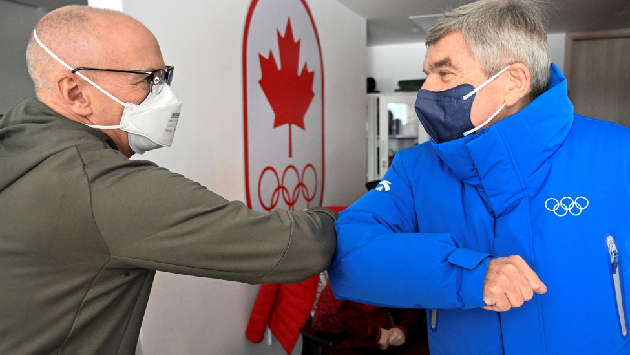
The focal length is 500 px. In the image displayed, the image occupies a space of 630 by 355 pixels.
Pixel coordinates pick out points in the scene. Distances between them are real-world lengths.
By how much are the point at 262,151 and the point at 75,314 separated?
1.92 meters

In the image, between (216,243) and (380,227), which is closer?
(216,243)

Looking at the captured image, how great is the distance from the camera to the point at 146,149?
1.26 m

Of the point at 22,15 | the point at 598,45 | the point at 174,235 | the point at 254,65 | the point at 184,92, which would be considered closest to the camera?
the point at 174,235

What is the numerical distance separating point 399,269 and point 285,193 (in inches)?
82.5

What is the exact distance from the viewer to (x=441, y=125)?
1.23 metres

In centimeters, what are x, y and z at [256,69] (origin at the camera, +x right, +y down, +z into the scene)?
(-32, -59, 272)

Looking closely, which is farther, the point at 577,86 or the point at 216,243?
the point at 577,86

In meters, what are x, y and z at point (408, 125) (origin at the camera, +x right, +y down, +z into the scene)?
(1.09, -0.61, 5.83)

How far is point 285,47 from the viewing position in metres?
3.04

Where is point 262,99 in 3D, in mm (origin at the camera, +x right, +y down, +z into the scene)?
(-300, -443, 2804)

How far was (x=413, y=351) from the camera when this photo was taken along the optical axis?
9.27ft

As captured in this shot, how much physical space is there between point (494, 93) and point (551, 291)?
47cm

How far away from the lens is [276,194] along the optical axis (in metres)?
2.98

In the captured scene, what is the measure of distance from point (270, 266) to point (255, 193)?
1773 millimetres

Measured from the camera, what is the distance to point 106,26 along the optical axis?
1083 mm

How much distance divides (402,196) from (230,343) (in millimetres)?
1674

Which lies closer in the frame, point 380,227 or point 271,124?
point 380,227

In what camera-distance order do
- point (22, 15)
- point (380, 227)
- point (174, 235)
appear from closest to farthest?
point (174, 235)
point (380, 227)
point (22, 15)

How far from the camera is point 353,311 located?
2.73 m

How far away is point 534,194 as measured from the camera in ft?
3.63

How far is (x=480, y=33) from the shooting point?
117cm

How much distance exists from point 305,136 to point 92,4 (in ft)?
5.83
